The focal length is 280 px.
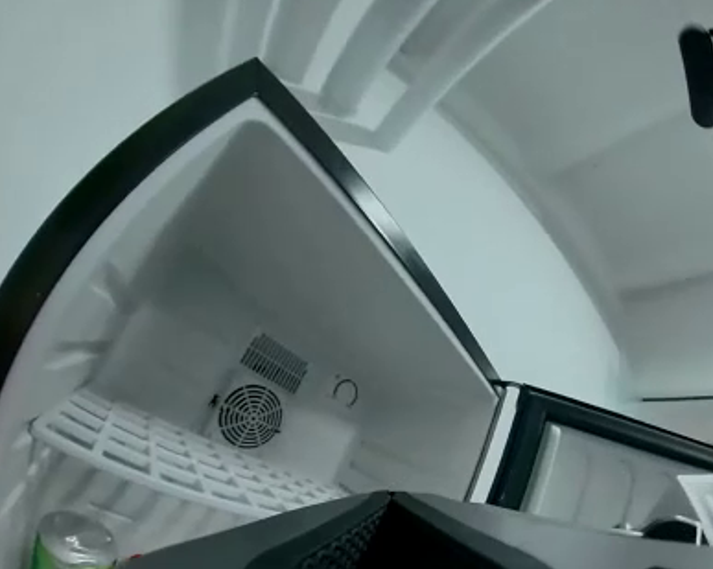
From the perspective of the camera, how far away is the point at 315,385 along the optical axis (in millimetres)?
373

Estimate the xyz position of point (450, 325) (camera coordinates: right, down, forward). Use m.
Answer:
(0.083, 0.034, 0.236)

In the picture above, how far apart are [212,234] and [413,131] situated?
1.049m

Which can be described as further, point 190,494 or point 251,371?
point 251,371

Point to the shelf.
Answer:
(172, 457)

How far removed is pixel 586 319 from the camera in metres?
1.368

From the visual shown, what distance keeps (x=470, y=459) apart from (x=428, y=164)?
1.034 meters

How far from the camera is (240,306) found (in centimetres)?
32.8

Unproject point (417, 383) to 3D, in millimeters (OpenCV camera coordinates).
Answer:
(81, 133, 351)

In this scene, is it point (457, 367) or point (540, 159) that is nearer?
point (457, 367)

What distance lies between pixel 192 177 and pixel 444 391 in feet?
1.103

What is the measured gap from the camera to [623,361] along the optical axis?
5.256 ft

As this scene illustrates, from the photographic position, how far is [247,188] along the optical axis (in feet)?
0.623

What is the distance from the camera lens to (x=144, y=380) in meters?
0.247

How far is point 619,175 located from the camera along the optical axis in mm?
1244

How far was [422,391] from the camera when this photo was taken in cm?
35.5

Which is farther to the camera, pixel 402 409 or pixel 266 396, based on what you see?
pixel 402 409

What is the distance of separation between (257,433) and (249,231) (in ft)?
0.778
